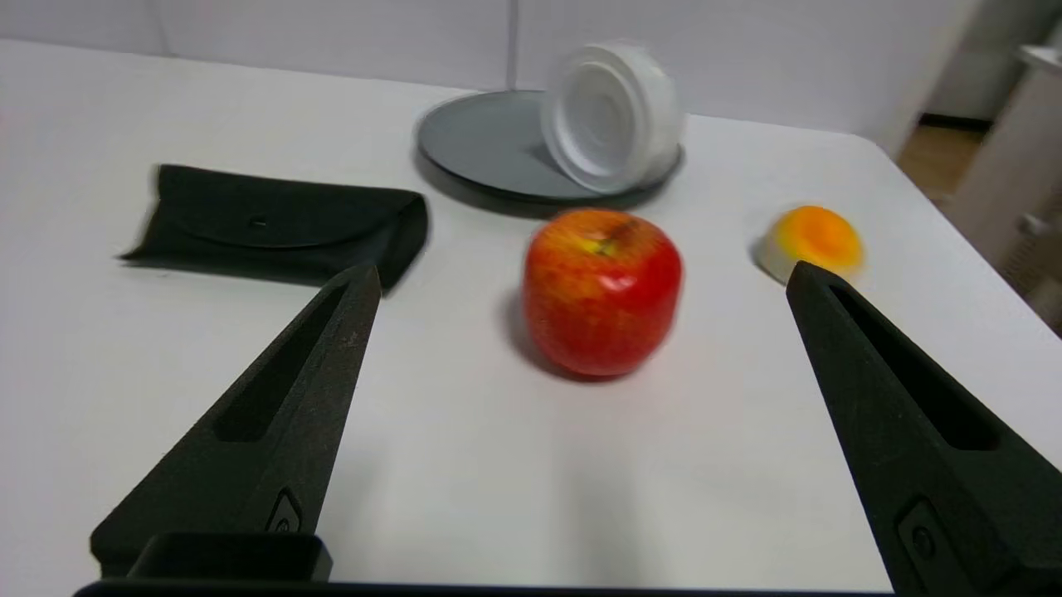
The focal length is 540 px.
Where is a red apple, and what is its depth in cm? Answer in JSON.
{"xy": [602, 268], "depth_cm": 23.6}
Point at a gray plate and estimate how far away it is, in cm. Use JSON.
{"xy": [481, 139], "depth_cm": 49.1}
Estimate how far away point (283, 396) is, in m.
0.091
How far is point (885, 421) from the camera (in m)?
0.089
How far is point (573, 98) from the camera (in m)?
0.421
